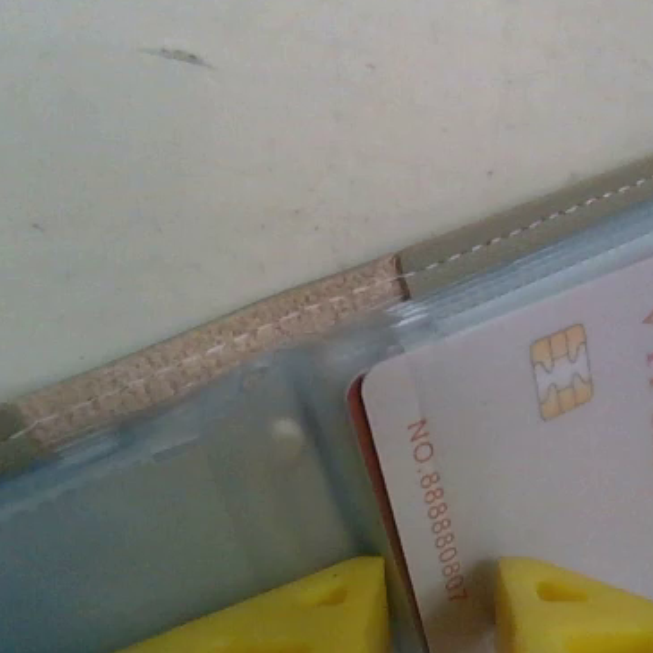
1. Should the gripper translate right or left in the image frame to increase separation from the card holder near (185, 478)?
Right.
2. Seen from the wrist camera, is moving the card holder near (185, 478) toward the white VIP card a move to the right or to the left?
Right.
